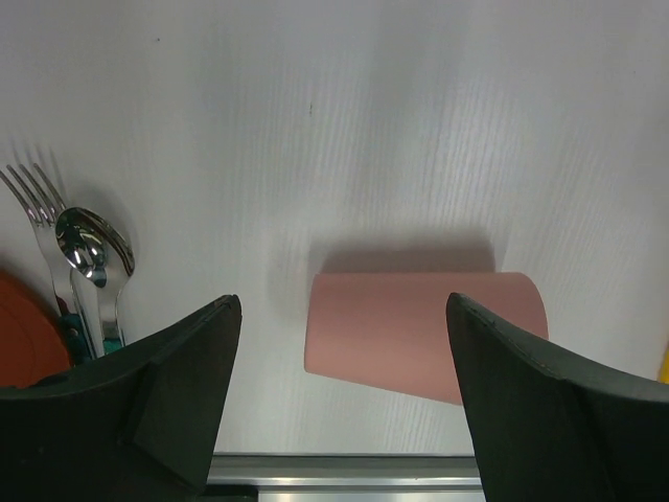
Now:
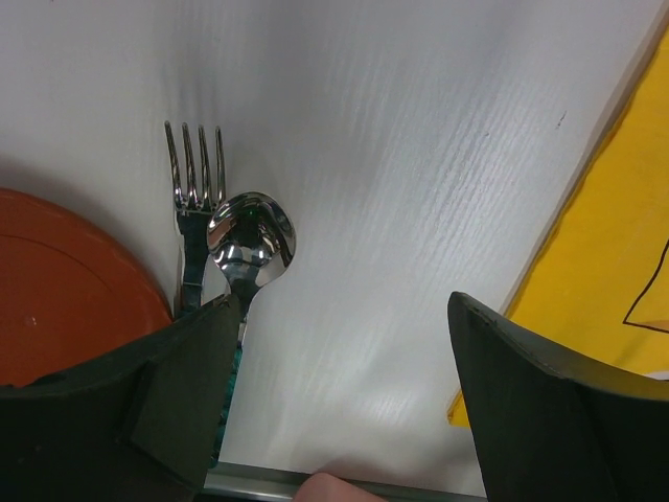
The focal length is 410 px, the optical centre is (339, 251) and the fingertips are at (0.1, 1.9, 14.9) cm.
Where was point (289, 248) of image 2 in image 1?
[119, 243]
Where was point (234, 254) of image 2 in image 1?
[81, 259]
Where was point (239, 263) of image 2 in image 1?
[88, 266]
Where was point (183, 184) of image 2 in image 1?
[30, 204]
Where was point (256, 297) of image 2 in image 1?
[120, 295]
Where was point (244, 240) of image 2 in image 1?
[77, 242]
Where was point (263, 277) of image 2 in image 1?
[113, 274]
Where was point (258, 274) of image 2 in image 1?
[106, 272]
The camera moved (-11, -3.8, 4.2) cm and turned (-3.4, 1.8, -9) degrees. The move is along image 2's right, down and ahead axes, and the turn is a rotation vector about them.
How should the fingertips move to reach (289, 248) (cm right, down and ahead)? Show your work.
Match in image 1: (119, 243)
Lens distortion: small
Without the rotation = (119, 243) rotated by (3.4, -1.8, 9) degrees = (107, 182)
Parallax in x = 107 − 289 = -182 px
Pixels from centre = 107 − 339 = -232 px
Depth = (focal length × move right − pixels from centre × move ahead) / parallax = (410 × (-11) − (-232) × 4.2) / (-182) = (-4510 − (-974.4)) / (-182) = -3535.6 / (-182) = 19.4 cm
Right of the camera = (x − centre x) × depth / focal length = (289 − 339) × 19.4 / 410 = -2.4 cm
Down from the camera = (y − centre y) × depth / focal length = (248 − 251) × 19.4 / 410 = -0.1 cm
Offset = (right, down, depth) − fingertips = (-2.4, -0.1, 19.4) − (0.1, 1.9, 14.9) = (-2.5, -2.0, 4.5) cm
Between the fingers? no
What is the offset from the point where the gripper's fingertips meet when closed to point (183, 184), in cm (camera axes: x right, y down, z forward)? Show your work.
Match in image 1: (30, 204)
Lens distortion: small
Without the rotation = (30, 204) rotated by (3.4, -1.8, 9) degrees = (19, 127)
Parallax in x = 19 − 183 = -164 px
Pixels from centre = 19 − 339 = -320 px
Depth = (focal length × move right − pixels from centre × move ahead) / parallax = (410 × (-11) − (-320) × 4.2) / (-164) = (-4510 − (-1344)) / (-164) = -3166 / (-164) = 19.3 cm
Right of the camera = (x − centre x) × depth / focal length = (183 − 339) × 19.3 / 410 = -7.3 cm
Down from the camera = (y − centre y) × depth / focal length = (184 − 251) × 19.3 / 410 = -3.2 cm
Offset = (right, down, depth) − fingertips = (-7.3, -3.2, 19.3) − (0.1, 1.9, 14.9) = (-7.4, -5.1, 4.4) cm
Between the fingers? no
